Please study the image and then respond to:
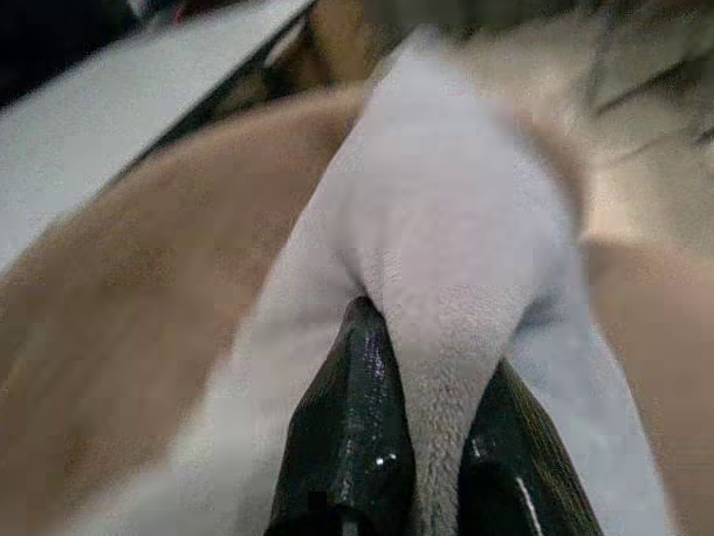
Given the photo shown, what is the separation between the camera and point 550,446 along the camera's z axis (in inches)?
2.36

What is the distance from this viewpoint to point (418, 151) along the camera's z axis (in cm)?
10.7

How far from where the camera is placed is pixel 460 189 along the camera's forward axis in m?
0.089

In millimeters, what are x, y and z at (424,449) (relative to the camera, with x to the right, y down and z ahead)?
(8, 23, 59)

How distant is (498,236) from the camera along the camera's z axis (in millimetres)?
79

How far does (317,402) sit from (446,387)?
0.67 inches

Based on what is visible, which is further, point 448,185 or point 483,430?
point 448,185

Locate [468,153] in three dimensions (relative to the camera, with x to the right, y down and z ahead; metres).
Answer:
(0.025, -0.025, 0.105)

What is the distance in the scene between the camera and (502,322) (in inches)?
2.64

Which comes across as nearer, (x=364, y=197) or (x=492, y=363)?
(x=492, y=363)

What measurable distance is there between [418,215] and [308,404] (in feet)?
0.121

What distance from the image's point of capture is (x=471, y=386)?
0.062 m

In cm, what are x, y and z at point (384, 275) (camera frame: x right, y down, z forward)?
(0.4, 0.1, 7.5)

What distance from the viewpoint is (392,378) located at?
2.52 inches

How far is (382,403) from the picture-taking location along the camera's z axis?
6.2 centimetres

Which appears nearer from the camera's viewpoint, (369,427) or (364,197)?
(369,427)

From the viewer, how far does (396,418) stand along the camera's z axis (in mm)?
61

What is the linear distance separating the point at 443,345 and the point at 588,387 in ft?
0.187

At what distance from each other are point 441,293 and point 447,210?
0.066 ft
